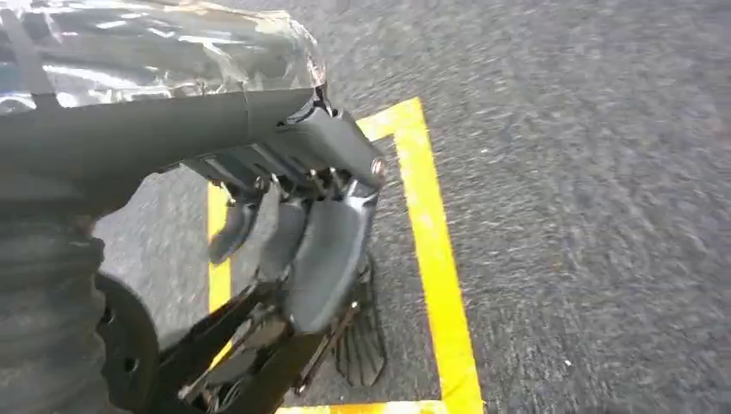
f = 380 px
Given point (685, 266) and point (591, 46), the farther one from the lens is point (591, 46).
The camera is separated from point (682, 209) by 31.2 cm.
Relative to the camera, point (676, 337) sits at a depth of 30.2 cm.
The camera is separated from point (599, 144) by 34.2 cm.
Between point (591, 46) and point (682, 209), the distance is 17.1 cm.
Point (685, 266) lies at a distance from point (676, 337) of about 5.9 cm.
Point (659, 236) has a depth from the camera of 31.5 cm.
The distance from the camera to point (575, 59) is 36.1 cm.
